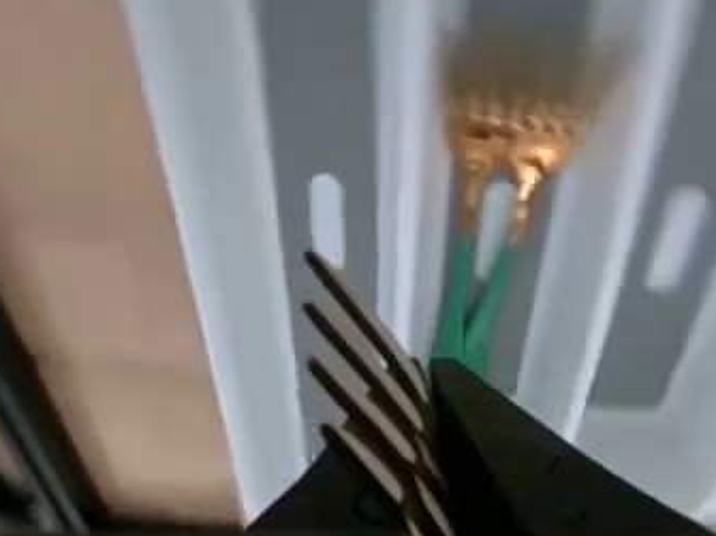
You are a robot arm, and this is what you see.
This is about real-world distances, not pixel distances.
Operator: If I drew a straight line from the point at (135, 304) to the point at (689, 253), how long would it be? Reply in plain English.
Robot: Measured in 3D, the distance from the point at (135, 304) to the point at (689, 253) is 20.9 centimeters.
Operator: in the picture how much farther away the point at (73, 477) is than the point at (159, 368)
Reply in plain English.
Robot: The difference in camera distance, the point at (73, 477) minus the point at (159, 368), is 5.5 centimeters.
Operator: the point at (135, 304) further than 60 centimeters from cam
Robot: No
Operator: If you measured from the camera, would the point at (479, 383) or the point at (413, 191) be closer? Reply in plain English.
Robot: Of the point at (479, 383) and the point at (413, 191), the camera is closer to the point at (479, 383).
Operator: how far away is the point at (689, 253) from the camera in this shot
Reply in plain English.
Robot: In camera coordinates, the point at (689, 253) has a depth of 23.7 centimeters.
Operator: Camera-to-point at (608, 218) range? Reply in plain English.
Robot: Measured from the camera, the point at (608, 218) is 23.1 centimeters away.
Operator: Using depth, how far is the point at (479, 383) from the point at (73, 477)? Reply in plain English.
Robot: The Euclidean distance from the point at (479, 383) to the point at (73, 477) measures 32.6 centimeters.
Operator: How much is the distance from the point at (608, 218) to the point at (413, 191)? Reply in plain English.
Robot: The point at (608, 218) and the point at (413, 191) sit about 6.6 centimeters from each other.
